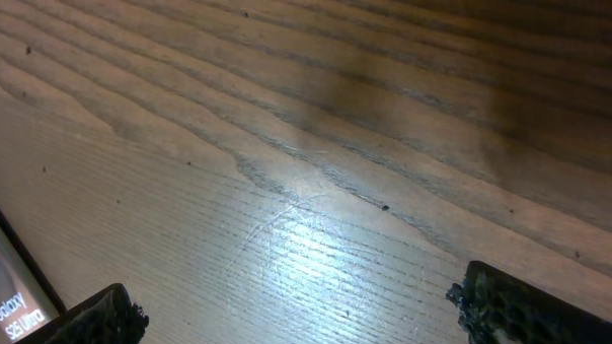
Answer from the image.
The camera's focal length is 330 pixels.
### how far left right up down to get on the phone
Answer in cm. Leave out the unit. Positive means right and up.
-22.9, -13.8

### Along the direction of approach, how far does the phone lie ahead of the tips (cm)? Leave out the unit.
12.9

